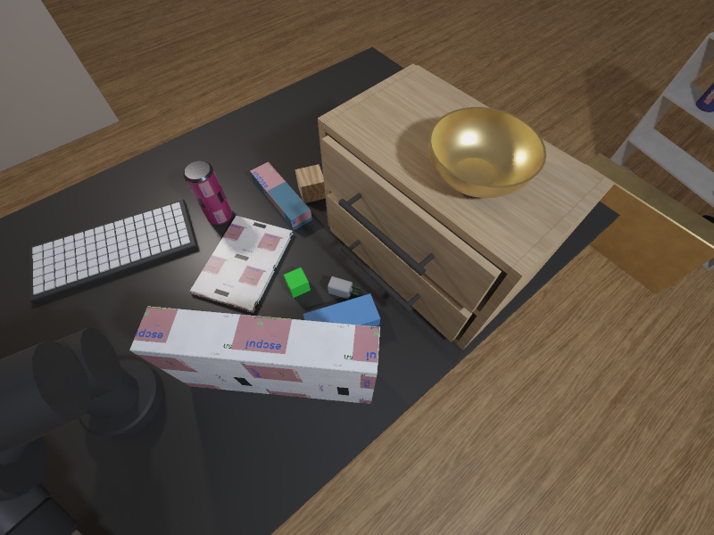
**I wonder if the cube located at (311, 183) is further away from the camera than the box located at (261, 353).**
Yes

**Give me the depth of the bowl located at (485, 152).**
19.9 inches

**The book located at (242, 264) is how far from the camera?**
28.2 inches

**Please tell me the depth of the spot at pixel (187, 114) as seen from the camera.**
83.8 inches

